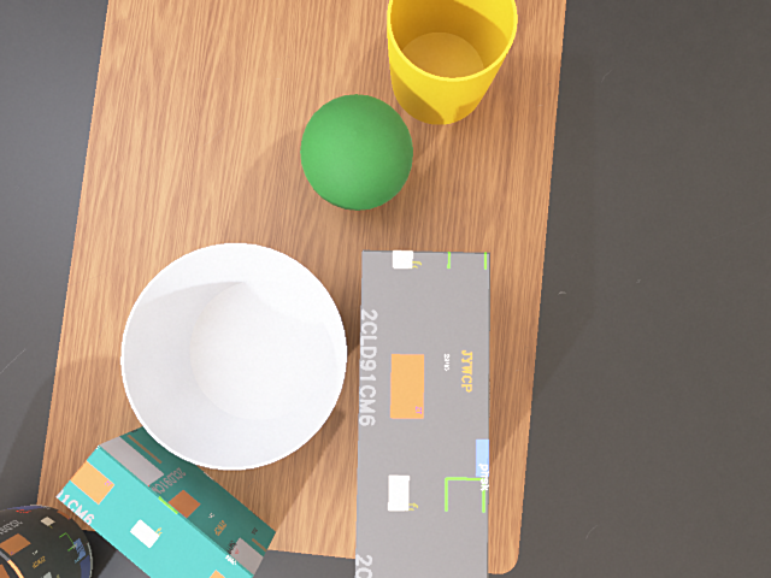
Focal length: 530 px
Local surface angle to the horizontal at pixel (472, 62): 1°
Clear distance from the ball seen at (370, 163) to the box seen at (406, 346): 3cm
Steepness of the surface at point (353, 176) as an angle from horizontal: 39°
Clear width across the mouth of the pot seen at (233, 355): 11cm
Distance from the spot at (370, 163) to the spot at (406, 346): 10cm
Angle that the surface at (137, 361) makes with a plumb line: 9°
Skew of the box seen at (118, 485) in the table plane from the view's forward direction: 53°
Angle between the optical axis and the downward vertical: 4°
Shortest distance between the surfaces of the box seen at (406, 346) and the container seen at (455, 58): 9cm
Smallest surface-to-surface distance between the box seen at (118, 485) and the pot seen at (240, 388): 2cm
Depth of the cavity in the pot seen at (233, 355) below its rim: 5cm
